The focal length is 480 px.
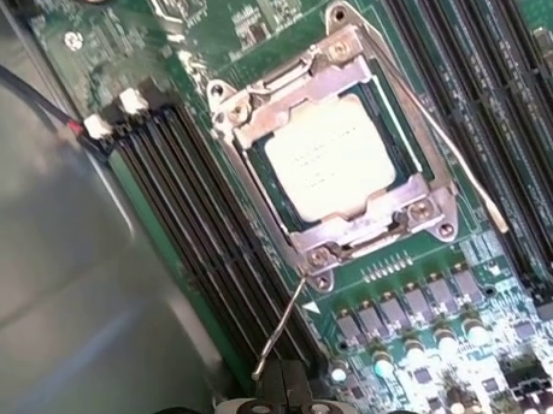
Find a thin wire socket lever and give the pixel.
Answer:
(281, 327)

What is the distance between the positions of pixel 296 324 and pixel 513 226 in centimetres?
9.8

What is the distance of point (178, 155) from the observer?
0.679ft

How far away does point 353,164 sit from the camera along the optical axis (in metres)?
0.19

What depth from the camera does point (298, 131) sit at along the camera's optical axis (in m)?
0.19

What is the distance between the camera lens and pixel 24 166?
6.77 inches

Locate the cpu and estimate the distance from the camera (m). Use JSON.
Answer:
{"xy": [333, 157], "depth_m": 0.192}

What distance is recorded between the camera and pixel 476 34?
178 mm

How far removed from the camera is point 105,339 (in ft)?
0.56

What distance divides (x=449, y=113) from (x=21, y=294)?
164 millimetres

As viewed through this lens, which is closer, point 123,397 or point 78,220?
point 123,397

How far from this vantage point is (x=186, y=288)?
22.6 cm

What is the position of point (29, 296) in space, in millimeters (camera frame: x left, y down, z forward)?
(80, 29, 147)

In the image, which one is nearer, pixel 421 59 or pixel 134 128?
pixel 421 59

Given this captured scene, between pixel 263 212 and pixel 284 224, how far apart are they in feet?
0.04

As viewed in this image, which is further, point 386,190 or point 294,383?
point 386,190

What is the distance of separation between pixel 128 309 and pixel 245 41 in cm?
12.0

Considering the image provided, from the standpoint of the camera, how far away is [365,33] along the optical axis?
184mm

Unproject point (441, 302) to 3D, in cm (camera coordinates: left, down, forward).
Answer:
(-6.7, 3.9, 19.6)
